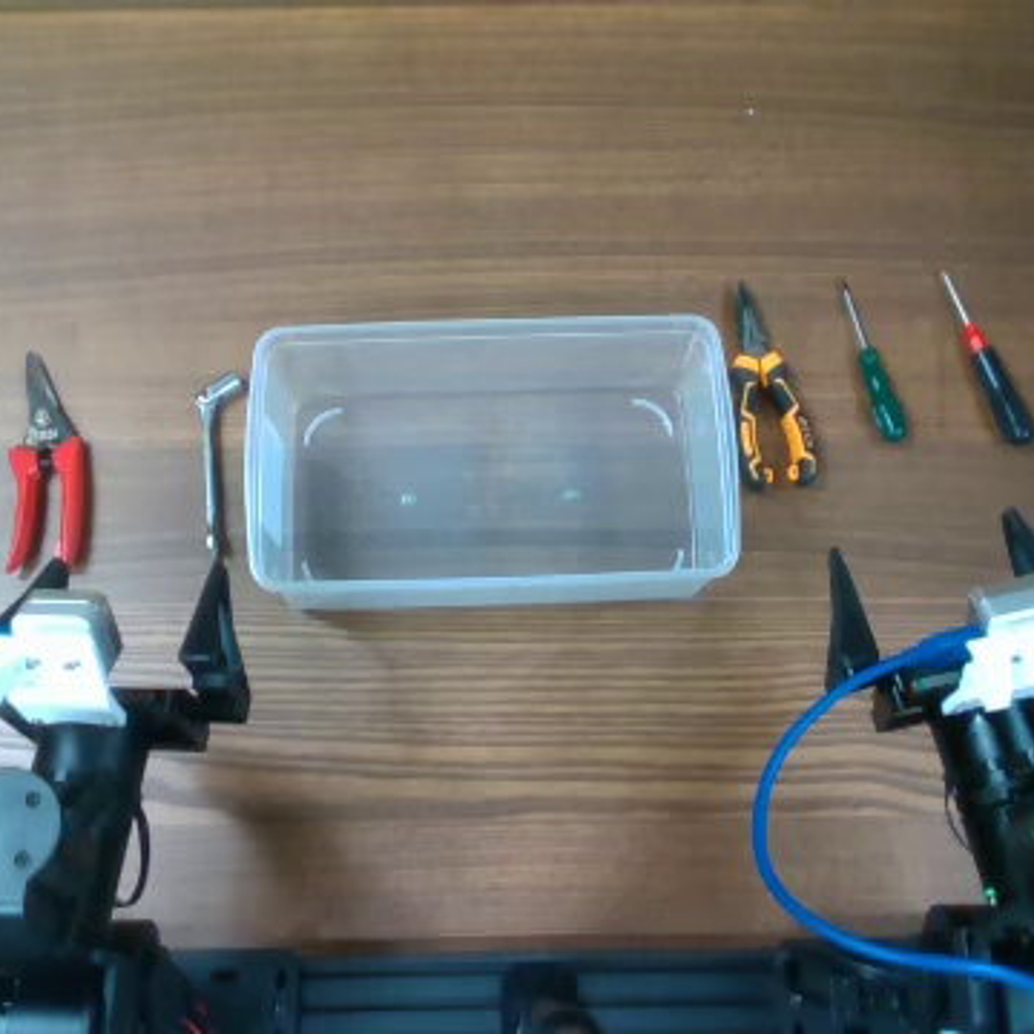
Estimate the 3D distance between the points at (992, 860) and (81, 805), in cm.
46.1
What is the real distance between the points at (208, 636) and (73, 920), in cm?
15.4
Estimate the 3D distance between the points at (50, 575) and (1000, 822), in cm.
53.0
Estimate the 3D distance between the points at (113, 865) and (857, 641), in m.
0.402
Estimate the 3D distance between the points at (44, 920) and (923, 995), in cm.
45.8
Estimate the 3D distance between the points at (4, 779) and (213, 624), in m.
0.144
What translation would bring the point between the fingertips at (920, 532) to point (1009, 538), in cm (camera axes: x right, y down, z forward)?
5.0, 0.3, -0.3
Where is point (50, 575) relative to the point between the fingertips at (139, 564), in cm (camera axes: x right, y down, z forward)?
-5.0, 0.6, -0.5
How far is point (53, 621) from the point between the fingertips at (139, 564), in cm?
6.0
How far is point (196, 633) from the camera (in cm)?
69.7
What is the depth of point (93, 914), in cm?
64.7
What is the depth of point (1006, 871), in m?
0.657
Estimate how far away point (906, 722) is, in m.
0.725
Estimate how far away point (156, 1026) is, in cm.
71.1
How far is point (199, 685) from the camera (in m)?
0.699
